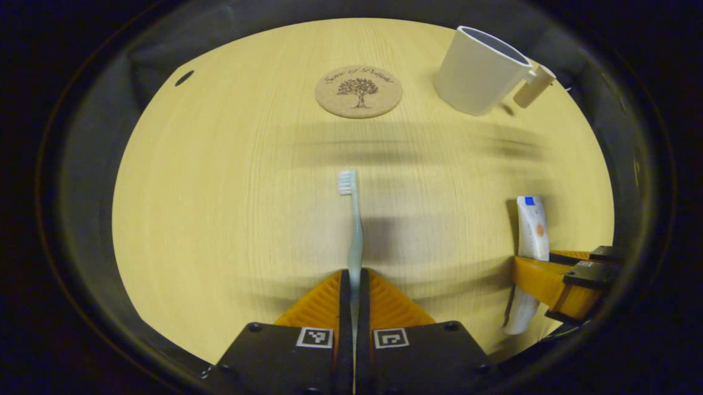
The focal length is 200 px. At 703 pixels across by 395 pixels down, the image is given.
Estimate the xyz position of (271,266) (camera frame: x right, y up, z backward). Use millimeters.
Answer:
(-61, -60, -132)

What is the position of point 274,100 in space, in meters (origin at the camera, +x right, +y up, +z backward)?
(-0.077, 0.110, -0.160)

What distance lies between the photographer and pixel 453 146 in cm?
14.4

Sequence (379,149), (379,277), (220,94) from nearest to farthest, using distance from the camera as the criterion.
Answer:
(379,277) → (379,149) → (220,94)

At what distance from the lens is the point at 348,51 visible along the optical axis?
173 mm

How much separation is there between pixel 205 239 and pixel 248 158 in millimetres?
93

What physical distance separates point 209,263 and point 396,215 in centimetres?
17.1

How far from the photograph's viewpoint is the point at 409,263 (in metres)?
0.13

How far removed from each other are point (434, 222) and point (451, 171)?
0.05 meters

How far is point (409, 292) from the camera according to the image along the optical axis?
0.12m

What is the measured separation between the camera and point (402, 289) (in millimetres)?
126

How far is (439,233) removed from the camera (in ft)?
0.43

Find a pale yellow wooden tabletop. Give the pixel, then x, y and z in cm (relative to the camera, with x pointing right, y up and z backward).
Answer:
[220,185], at (-11.7, 1.2, -14.5)

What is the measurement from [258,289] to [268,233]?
0.06 meters

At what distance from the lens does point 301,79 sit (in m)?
0.17

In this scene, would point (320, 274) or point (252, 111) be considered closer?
point (320, 274)

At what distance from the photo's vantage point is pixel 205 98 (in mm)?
170
